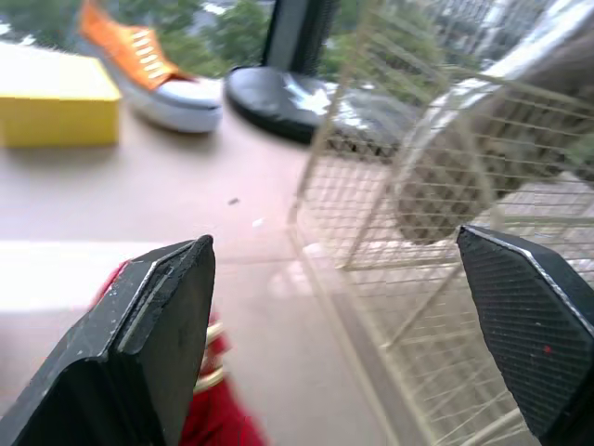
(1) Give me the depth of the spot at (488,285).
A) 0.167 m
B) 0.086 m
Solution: B
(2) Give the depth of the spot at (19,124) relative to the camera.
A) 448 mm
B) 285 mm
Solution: B
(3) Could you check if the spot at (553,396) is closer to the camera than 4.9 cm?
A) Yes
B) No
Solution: B
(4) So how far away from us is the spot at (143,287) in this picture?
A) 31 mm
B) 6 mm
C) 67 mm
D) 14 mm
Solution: C
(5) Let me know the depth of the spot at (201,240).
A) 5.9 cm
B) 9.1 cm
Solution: B
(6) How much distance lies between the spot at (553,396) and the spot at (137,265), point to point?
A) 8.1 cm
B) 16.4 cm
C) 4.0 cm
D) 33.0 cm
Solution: A
